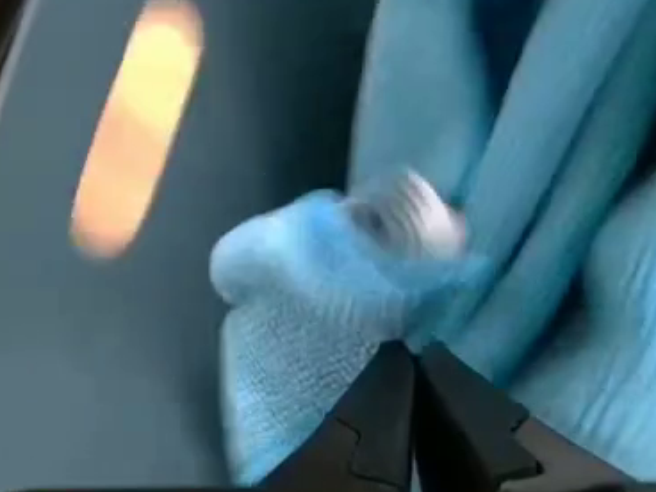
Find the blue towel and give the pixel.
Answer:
[637, 214]

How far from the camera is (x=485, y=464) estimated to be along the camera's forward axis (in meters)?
0.06

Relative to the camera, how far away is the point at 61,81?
0.13m

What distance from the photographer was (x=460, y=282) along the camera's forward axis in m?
0.11

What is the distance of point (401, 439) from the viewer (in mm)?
68

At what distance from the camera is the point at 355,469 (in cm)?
6.0

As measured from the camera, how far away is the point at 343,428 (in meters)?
0.07

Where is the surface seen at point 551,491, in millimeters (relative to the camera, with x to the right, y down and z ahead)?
(22, 24, 55)

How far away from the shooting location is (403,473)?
0.06 metres

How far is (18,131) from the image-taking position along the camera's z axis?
0.418 feet

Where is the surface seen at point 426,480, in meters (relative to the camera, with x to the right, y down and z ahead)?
(0.016, 0.037, 0.089)
